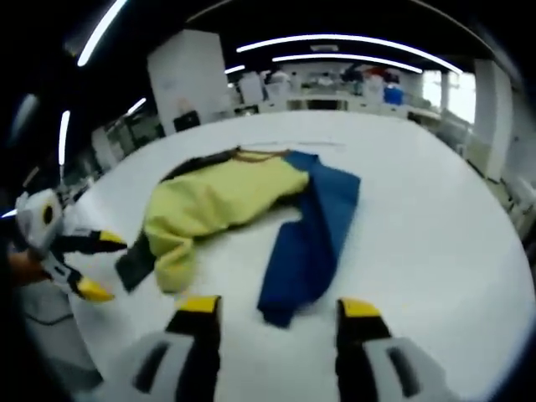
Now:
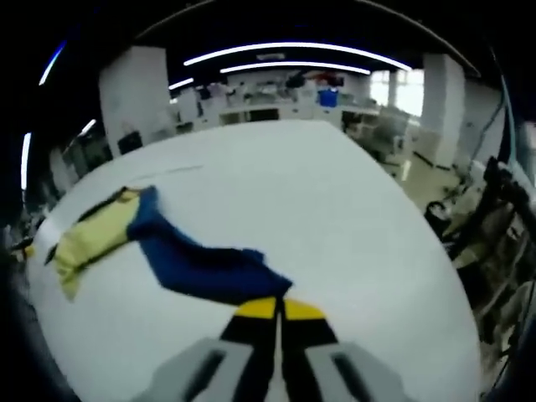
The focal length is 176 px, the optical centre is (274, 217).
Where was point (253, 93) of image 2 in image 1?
[309, 83]
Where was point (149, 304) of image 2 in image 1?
[417, 292]
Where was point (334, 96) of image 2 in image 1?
[400, 95]
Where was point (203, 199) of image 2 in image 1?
[389, 180]
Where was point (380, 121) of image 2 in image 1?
[442, 126]
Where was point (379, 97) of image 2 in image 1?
[433, 99]
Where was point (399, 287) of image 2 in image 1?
out of view
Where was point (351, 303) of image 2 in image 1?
out of view
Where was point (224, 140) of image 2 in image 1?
[337, 123]
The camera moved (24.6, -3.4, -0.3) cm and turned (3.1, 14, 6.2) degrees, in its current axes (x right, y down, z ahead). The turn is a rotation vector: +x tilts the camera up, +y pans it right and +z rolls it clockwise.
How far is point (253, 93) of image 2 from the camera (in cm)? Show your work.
In image 1: (309, 83)
Lens distortion: too large to triangulate
Estimated depth ≈ 473.1 cm
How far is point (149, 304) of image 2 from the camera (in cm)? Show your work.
In image 1: (417, 292)
Lens distortion: too large to triangulate
Estimated depth ≈ 14.0 cm
